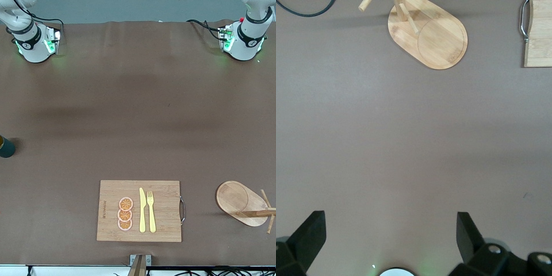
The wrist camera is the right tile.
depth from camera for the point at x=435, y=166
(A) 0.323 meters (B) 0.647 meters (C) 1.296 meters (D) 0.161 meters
(B)
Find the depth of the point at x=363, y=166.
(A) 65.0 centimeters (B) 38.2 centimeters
(A)
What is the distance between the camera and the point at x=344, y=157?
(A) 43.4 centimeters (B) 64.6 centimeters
(B)
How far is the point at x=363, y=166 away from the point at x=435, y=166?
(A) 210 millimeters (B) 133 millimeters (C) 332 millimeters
(A)
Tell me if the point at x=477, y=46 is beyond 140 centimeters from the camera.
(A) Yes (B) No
(B)
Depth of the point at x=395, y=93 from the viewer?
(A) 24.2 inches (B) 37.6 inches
(A)
